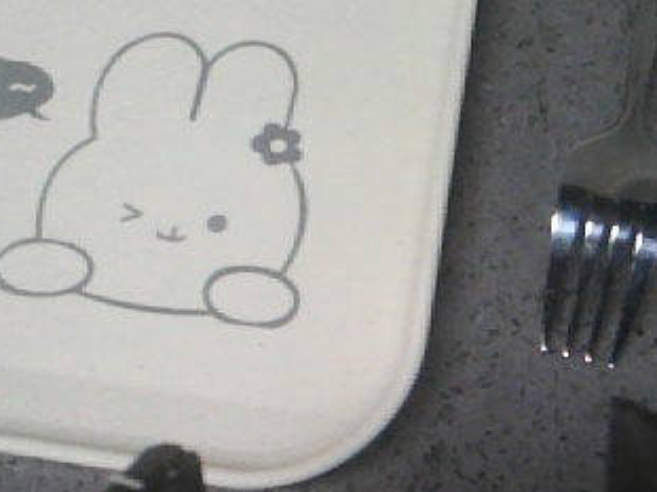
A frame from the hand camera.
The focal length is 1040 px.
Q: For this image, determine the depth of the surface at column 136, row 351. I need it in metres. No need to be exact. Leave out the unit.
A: 0.22
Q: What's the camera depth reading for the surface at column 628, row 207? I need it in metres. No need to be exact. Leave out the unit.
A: 0.22
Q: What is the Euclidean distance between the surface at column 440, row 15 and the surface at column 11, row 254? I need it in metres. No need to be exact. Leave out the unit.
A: 0.11
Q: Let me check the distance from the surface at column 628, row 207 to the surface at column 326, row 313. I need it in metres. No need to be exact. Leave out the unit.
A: 0.07
